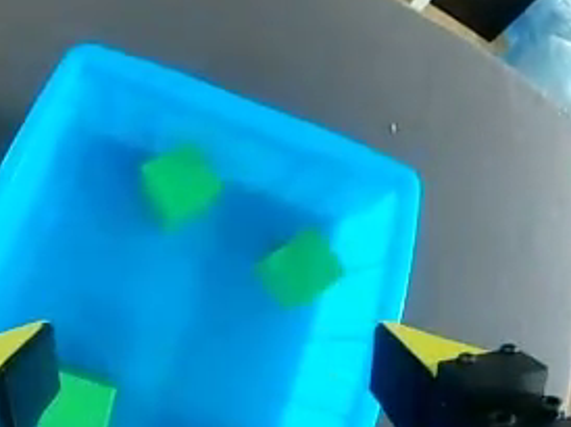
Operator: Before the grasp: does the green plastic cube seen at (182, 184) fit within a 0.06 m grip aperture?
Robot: yes
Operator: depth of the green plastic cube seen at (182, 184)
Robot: approximately 205 mm
